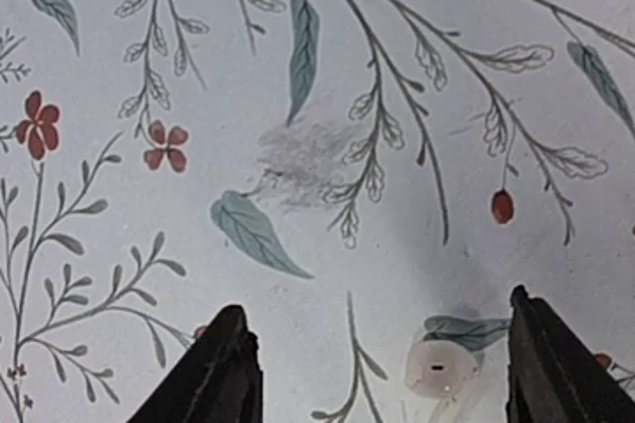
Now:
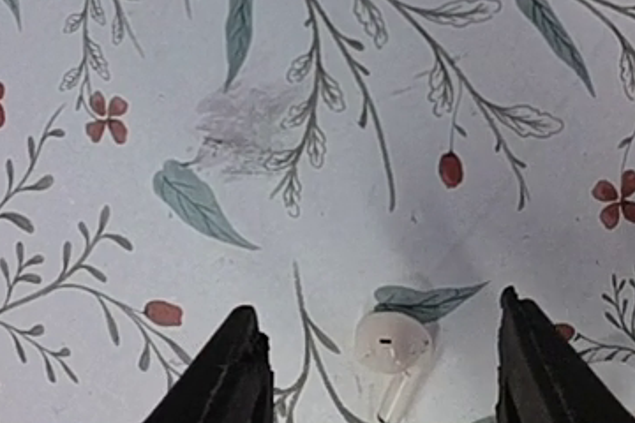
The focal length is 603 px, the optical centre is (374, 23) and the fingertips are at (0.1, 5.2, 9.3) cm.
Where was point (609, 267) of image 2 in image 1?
out of view
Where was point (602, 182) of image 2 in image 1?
out of view
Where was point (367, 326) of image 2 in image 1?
[417, 353]
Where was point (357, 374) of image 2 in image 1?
[403, 400]
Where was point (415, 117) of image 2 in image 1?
[471, 156]
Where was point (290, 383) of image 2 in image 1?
[336, 408]
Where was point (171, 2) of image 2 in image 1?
[236, 38]
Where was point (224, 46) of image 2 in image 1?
[288, 83]
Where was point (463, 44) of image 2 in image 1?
[517, 89]
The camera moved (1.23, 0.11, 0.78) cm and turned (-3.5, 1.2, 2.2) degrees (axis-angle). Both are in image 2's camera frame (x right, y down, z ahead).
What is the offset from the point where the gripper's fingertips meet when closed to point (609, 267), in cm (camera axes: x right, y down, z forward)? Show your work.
In image 1: out of view, so can't triangulate
Estimated depth: about 12.9 cm
Right of the camera: about 5.6 cm
Down from the camera: about 5.9 cm
From the fingertips = (right, down, depth) - fingertips = (5.6, 5.9, 12.9) - (0.1, 5.2, 9.3) = (5.5, 0.7, 3.6) cm
Between the fingers? no
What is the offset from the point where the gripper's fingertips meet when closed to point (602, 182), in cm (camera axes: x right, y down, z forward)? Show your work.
In image 1: out of view, so can't triangulate
Estimated depth: about 13.2 cm
Right of the camera: about 5.4 cm
Down from the camera: about 3.8 cm
From the fingertips = (right, down, depth) - fingertips = (5.4, 3.8, 13.2) - (0.1, 5.2, 9.3) = (5.3, -1.4, 3.9) cm
Between the fingers? no
